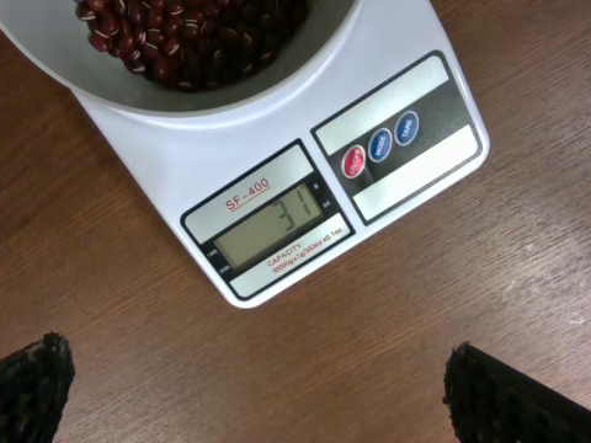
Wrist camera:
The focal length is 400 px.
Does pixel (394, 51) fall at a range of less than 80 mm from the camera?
No.

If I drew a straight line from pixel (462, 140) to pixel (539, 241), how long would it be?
83 mm.

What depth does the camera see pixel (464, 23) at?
204 mm.

